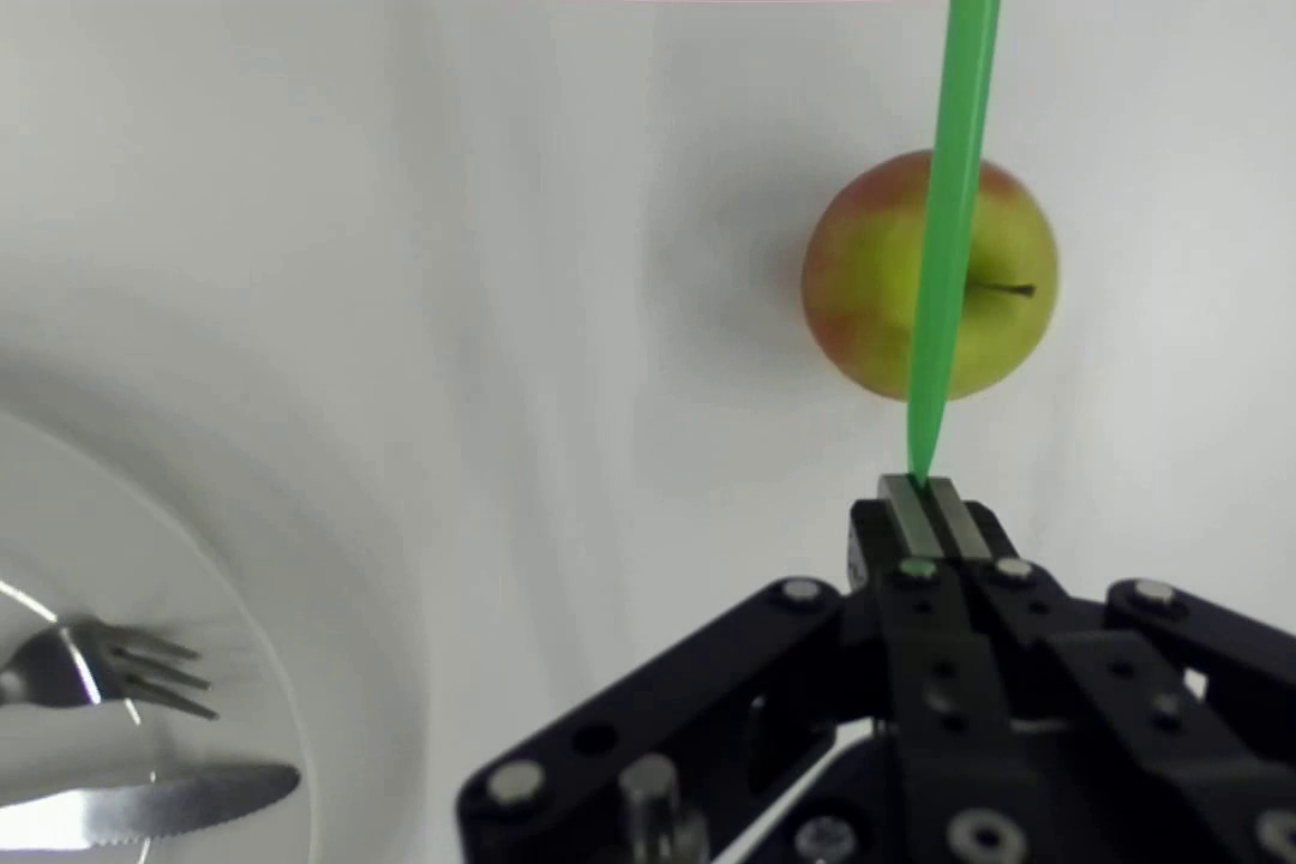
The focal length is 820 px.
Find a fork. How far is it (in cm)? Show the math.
Pixel: (82, 664)
Edges: (108, 701), (113, 626)
Size in pixels = sqrt((113 - 108)**2 + (701 - 626)**2) = 75 px
Actual size ~ 2.1 cm
Distance = focal length * actual size / size in pixels = 820 * 2.1 / 75 = 23.0 cm
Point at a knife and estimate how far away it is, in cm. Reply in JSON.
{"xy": [72, 820], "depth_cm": 22.4}
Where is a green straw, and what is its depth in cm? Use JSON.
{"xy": [952, 256], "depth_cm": 15.7}
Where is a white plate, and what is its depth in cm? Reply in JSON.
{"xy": [103, 559], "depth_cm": 22.0}
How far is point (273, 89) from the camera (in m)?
0.225
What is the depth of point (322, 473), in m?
0.244
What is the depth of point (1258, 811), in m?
0.072
